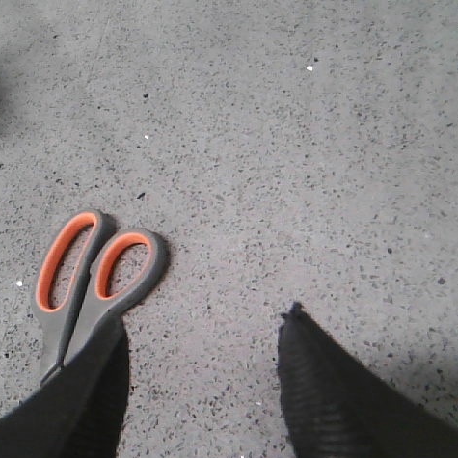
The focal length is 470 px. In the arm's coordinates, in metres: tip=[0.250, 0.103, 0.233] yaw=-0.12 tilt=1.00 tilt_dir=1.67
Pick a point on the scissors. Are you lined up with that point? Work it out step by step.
Scissors: pixel (92, 280)
Going straight down, the gripper lands at: (295, 434)
Offset right in the picture ≈ -0.103 m
Offset up in the picture ≈ 0.089 m
Picture right, in the arm's axes = (cos(yaw), sin(yaw)) = (cos(-0.12), sin(-0.12)) = (0.993, -0.120)
Picture up, in the arm's axes = (-sin(yaw), cos(yaw)) = (0.120, 0.993)
Move = offset right * picture right + offset up * picture up = -0.103 * (0.993, -0.120) + 0.089 * (0.120, 0.993) = (-0.092, 0.101) m
Goal = tip + move = (0.250, 0.103) + (-0.092, 0.101) = (0.158, 0.204) m
Length of the move = sqrt((-0.092)^2 + 0.101^2) = 0.137 m
Lined up (within 0.02 m)? 0.137 >= 0.02, so no
